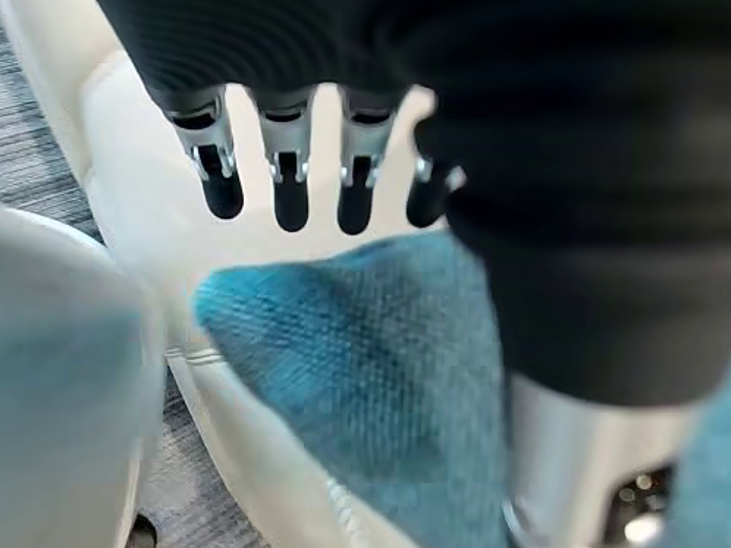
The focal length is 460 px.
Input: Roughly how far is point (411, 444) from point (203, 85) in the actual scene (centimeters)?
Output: It comes to 9.6 centimetres.
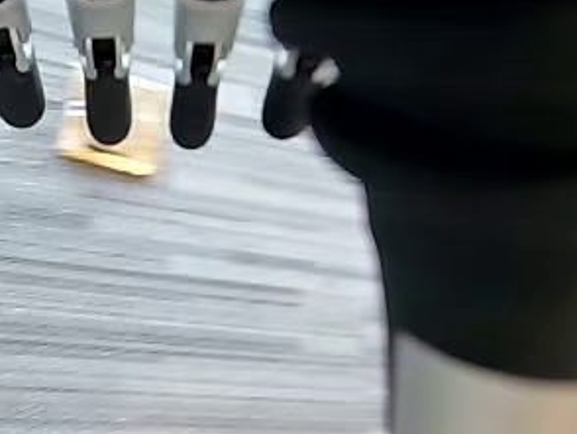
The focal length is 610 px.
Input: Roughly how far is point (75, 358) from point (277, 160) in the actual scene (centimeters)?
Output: It comes to 33.3 centimetres.
